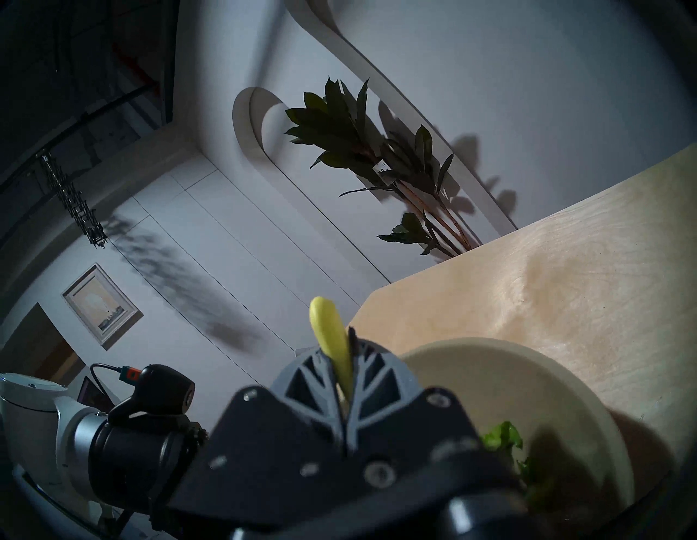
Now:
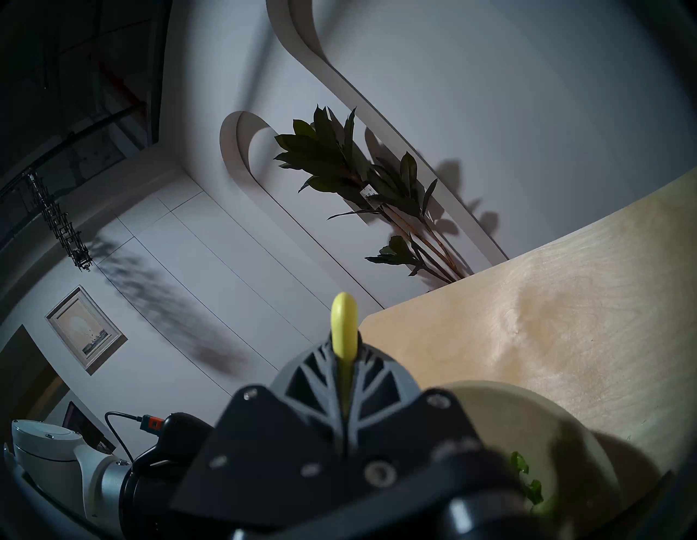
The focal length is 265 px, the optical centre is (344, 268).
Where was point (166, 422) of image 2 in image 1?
[143, 372]
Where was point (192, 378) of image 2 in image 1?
[206, 353]
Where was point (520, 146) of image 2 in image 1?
[540, 121]
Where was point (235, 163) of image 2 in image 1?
[249, 140]
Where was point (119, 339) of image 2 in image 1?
[135, 315]
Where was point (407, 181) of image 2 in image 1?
[421, 156]
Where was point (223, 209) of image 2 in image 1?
[237, 188]
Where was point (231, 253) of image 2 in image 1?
[244, 231]
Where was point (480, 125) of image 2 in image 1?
[498, 98]
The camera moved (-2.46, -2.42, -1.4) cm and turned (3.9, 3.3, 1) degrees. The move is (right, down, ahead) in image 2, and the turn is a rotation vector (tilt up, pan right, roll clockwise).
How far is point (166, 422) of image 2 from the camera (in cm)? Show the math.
Same point in image 1: (143, 372)
Lens distortion: too large to triangulate
Estimated depth ≈ 17.8 cm
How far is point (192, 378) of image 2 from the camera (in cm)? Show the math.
Same point in image 1: (206, 353)
Lens distortion: too large to triangulate
Estimated depth ≈ 196.3 cm
